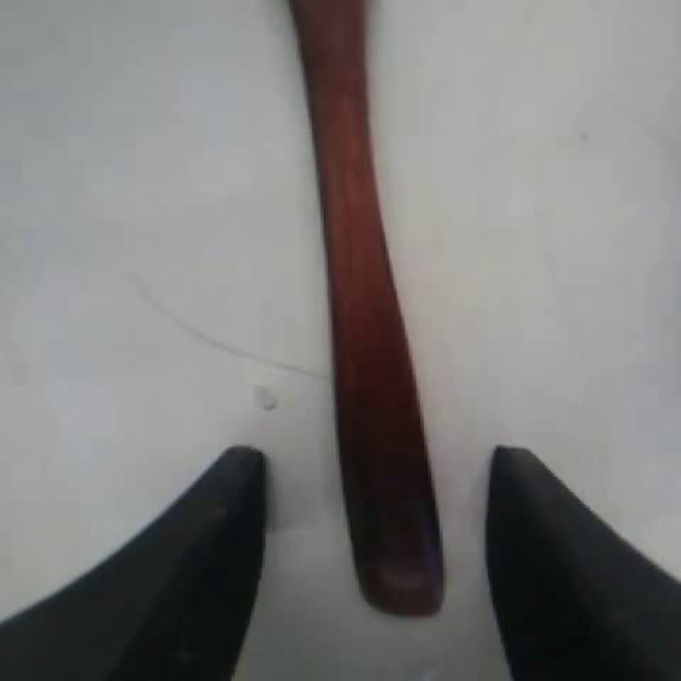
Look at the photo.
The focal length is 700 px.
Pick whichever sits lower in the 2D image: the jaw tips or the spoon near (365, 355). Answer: the jaw tips
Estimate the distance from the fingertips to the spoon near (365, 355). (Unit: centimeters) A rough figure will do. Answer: 3 cm
